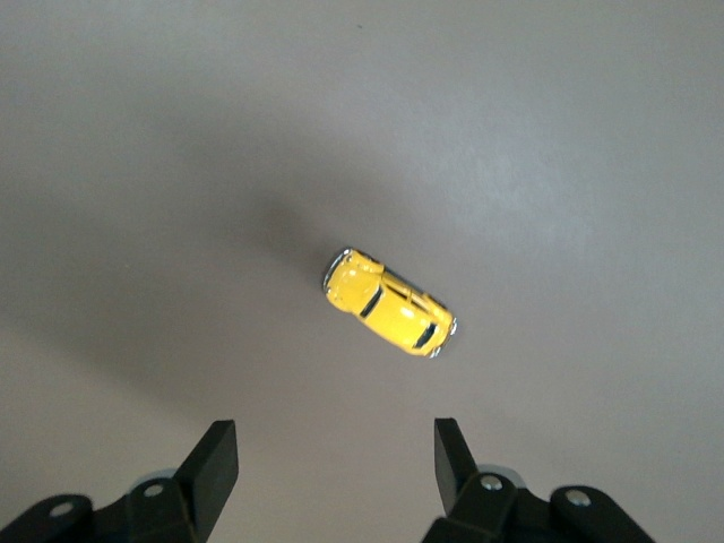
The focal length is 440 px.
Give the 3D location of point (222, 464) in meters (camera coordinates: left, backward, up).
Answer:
(0.045, -0.138, -0.060)

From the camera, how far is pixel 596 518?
9.5 centimetres

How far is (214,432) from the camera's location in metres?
0.14

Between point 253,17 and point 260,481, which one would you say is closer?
point 253,17

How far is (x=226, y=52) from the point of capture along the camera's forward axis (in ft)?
1.08

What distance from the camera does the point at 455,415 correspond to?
1.257ft

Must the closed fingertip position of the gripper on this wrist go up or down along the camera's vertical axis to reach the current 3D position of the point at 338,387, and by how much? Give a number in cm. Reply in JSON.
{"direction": "down", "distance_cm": 4.1}

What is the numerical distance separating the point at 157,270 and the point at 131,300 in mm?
39

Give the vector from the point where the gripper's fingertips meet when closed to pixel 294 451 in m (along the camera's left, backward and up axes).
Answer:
(0.055, -0.244, -0.107)

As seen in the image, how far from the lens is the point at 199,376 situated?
399 mm

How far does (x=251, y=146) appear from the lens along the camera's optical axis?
0.35 metres

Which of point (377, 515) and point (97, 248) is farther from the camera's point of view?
point (377, 515)

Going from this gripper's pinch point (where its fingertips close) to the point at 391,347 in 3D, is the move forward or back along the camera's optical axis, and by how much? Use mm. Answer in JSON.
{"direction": "forward", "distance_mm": 211}

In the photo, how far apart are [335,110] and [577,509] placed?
0.30 m

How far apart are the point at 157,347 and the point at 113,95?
0.710ft

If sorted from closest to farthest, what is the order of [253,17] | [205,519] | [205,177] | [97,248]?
[205,519] < [253,17] < [205,177] < [97,248]

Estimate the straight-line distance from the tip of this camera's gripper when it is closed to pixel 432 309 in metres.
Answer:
0.19

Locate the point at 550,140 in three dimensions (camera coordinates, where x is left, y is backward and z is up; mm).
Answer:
(-138, -323, 98)

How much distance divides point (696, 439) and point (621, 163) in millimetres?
243

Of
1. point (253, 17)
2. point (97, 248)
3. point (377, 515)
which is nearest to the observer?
point (253, 17)

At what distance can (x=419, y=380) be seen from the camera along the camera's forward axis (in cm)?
37.9

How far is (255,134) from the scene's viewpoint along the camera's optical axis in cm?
34.3

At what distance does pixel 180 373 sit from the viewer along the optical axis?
0.40 m

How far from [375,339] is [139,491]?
0.898ft

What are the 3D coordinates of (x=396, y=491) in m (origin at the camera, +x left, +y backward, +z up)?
(-0.030, -0.407, -0.204)

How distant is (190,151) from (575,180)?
0.30 meters

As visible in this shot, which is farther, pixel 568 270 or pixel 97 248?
pixel 97 248
